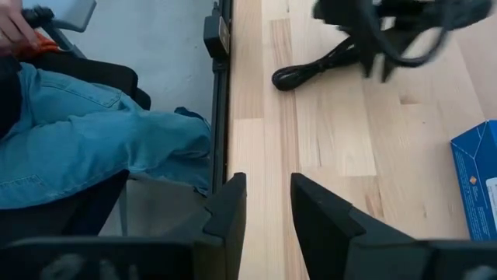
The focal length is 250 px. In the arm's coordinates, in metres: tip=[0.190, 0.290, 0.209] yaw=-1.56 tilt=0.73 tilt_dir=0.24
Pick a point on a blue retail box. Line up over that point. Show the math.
Blue retail box: pixel (474, 145)
Spot straight below the gripper: (292, 215)
Gap right in the image ≈ 0.204 m
Gap up in the image ≈ 0.071 m
Image right, in the arm's axes = (cos(yaw), sin(yaw)) = (cos(-1.56), sin(-1.56)) = (0.011, -1.000)
Image up, in the arm's axes = (-sin(yaw), cos(yaw)) = (1.000, 0.011)
Move = gap right × image right + gap up × image up = 0.204 × (0.011, -1.000) + 0.071 × (1.000, 0.011) = (0.073, -0.203) m
New position = tip + move = (0.190, 0.290) + (0.073, -0.203) = (0.263, 0.087) m
Length of the move = √(0.073² + (-0.203)²) = 0.216 m
Lined up before the move (within 0.02 m)? 0.216 ≥ 0.02, so no
